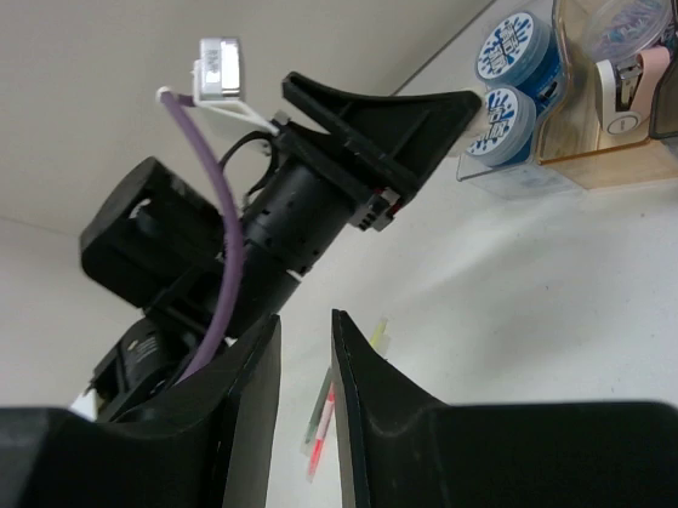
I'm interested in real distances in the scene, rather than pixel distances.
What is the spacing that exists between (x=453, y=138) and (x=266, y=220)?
12.1cm

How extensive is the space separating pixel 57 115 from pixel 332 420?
0.586 m

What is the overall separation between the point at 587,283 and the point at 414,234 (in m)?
0.213

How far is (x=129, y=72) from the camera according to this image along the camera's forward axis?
633 millimetres

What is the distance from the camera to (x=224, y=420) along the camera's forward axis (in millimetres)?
79

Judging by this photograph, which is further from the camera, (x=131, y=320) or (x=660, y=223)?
(x=131, y=320)

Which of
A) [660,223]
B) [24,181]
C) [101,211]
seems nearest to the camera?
[101,211]

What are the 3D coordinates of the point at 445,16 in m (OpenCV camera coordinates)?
(0.130, -0.291, 0.592)

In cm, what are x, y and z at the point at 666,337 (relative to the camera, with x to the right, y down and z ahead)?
(21.7, 5.6, 32.2)

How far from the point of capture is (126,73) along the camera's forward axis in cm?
63.5

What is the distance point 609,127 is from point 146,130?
623 millimetres

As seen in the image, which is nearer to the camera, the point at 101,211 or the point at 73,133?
the point at 101,211

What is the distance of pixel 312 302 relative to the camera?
0.685 metres

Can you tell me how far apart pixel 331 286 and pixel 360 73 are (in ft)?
0.965

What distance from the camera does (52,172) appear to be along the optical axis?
797mm

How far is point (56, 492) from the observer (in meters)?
0.036

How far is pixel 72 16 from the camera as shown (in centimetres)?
55.8

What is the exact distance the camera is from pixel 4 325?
0.817 metres

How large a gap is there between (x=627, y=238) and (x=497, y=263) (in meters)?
0.112

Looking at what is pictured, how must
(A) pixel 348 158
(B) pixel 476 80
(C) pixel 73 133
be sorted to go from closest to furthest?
(A) pixel 348 158, (B) pixel 476 80, (C) pixel 73 133

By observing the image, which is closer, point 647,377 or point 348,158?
point 348,158

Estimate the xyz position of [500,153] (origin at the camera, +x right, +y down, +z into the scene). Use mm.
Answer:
(129, -80, 388)

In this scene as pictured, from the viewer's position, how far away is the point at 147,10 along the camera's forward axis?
55.8cm
